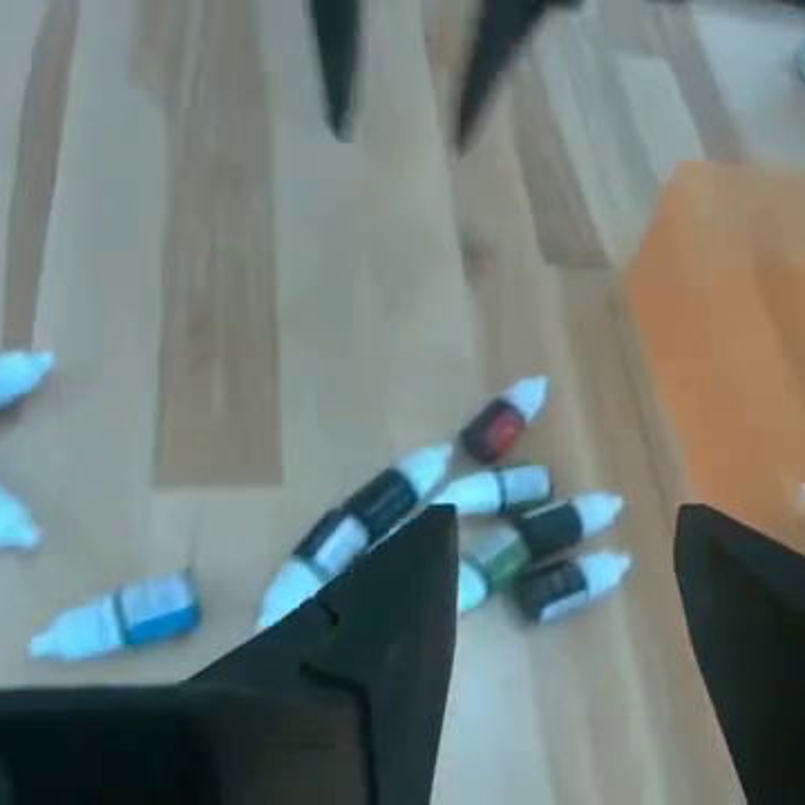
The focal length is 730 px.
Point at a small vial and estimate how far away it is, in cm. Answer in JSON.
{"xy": [146, 613], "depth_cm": 22.6}
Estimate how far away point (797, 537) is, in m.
0.339
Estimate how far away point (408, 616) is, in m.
0.072
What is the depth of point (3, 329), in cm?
27.1
